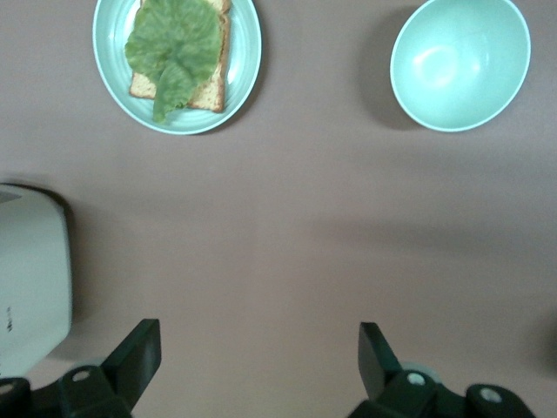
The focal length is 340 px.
[INFO] camera range to the spot at (x=67, y=387) (m): 0.099
[INFO] camera range to the spot at (x=309, y=155) (m): 0.430
[INFO] camera range to the spot at (x=431, y=214) (m): 0.437
[INFO] camera range to the spot at (x=373, y=279) (m): 0.468
